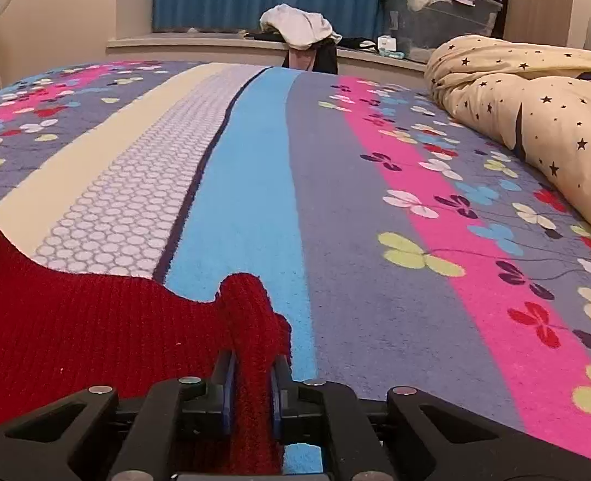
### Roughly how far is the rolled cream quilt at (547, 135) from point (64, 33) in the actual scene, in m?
1.954m

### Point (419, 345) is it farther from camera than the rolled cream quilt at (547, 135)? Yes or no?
No

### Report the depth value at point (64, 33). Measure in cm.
153.6cm

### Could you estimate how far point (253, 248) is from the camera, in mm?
312mm

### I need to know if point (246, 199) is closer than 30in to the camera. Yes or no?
Yes

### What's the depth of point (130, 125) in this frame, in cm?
57.4cm

